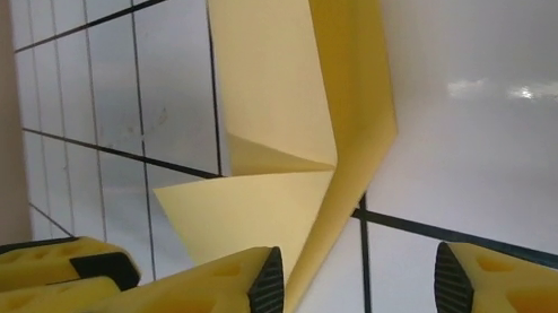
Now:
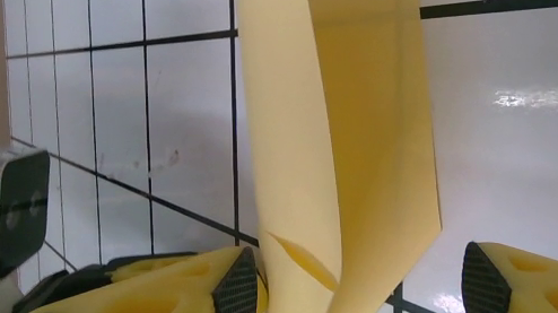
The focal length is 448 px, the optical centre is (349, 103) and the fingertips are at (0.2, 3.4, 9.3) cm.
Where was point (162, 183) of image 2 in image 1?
[153, 143]
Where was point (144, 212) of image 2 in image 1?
[139, 177]
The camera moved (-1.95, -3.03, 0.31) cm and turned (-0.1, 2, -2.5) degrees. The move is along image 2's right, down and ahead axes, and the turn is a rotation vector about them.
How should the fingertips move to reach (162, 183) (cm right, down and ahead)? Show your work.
Match in image 1: (153, 143)
Lens distortion: small
With the camera's turn undone = (153, 143) rotated by (0.1, -2, 2.5) degrees = (133, 134)
Disparity in y = 134 - 183 = -49 px
Pixels from centre = 134 - 103 = 31 px
Depth = (focal length * move down - pixels from centre * move ahead) / disparity = (448 * (-3.03) - 31 * 0.31) / (-49) = (-1357.44 - 9.61) / (-49) = -1367.05 / (-49) = 27.9 cm
Right of the camera = (x - centre x) * depth / focal length = (162 - 349) * 27.9 / 448 = -11.6 cm
Down from the camera = (y - centre y) * depth / focal length = (183 - 103) * 27.9 / 448 = 5.0 cm
Offset = (right, down, depth) - fingertips = (-11.6, 5.0, 27.9) - (0.2, 3.4, 9.3) = (-11.8, 1.6, 18.6) cm
If I closed now, would that point be between the fingertips? no
